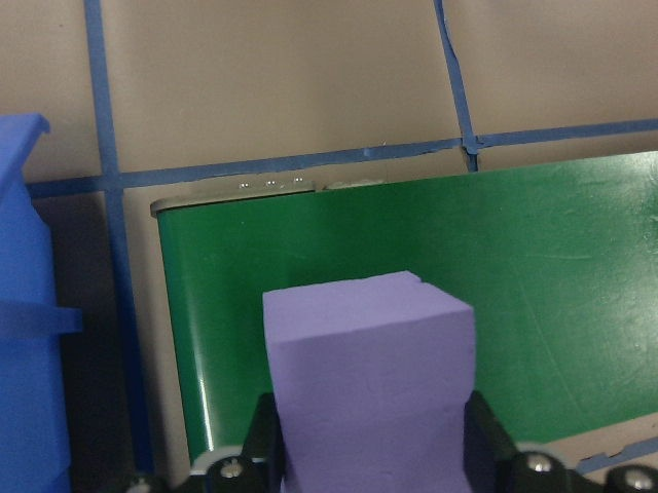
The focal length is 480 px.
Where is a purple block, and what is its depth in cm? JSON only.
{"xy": [371, 354], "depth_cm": 13.7}
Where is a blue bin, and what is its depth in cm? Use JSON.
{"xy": [35, 461], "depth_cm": 20.4}
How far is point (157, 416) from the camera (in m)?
0.274
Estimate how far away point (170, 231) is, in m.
0.226
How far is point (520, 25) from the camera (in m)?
0.367
